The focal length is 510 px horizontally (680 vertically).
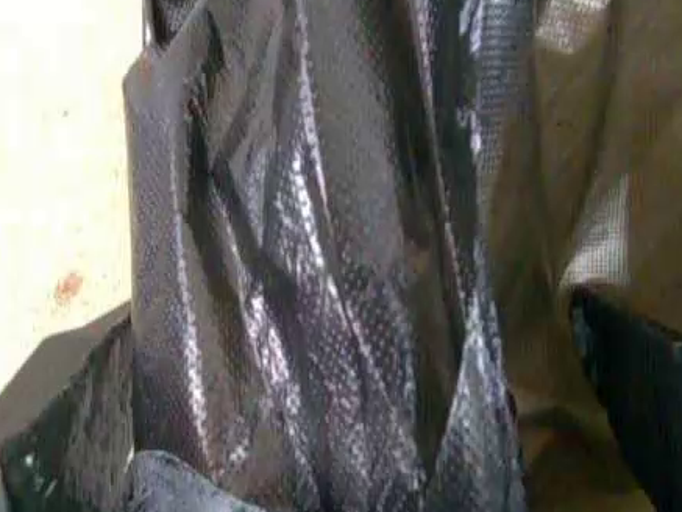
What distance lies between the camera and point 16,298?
305 millimetres

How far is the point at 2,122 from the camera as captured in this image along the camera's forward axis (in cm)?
31.9

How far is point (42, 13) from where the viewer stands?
333mm

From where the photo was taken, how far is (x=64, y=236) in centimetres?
31.7

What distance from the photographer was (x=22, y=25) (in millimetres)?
330

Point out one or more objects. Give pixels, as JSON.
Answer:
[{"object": "black film", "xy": [317, 281]}]

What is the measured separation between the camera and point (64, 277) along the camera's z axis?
1.029 feet
